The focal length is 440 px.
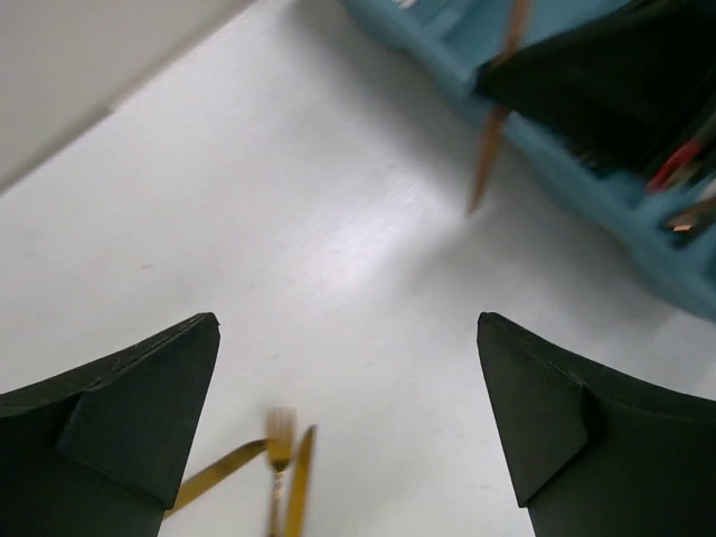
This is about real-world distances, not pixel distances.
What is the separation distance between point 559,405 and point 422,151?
0.36 meters

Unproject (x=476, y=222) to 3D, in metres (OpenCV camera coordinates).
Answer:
(0.108, -0.050, 0.411)

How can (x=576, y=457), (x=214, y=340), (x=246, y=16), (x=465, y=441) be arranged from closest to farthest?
(x=576, y=457) < (x=214, y=340) < (x=465, y=441) < (x=246, y=16)

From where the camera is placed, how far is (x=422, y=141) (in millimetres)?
418

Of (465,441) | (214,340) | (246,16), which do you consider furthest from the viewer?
(246,16)

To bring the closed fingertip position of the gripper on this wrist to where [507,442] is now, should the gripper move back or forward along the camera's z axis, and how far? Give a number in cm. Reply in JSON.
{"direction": "back", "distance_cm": 2.7}

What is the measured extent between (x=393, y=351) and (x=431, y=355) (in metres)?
0.03

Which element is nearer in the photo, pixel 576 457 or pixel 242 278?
pixel 576 457

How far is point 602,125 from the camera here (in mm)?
190

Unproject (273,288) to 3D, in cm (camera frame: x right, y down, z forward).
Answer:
(-7.8, 1.2, 39.2)

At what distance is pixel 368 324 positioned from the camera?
39.3 cm

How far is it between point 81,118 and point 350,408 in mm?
355

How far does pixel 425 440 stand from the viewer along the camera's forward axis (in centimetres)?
38.3

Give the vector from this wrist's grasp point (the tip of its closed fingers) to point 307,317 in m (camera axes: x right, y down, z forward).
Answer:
(-0.042, 0.022, 0.241)

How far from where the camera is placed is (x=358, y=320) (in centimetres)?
39.3

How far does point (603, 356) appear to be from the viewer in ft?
1.32

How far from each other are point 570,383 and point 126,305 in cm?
38.5

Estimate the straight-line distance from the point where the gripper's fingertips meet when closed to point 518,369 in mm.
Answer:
60

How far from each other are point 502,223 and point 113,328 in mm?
364

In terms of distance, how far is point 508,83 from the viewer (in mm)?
194

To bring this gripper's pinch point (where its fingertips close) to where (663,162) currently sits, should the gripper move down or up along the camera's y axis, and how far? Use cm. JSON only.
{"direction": "up", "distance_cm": 6.3}

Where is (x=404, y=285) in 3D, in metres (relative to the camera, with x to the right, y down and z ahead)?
(0.039, 0.010, 0.399)

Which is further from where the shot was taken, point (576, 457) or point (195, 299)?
point (195, 299)

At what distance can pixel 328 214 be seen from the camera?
0.40m

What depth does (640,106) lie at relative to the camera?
182 mm

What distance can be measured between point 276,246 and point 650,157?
0.960 ft
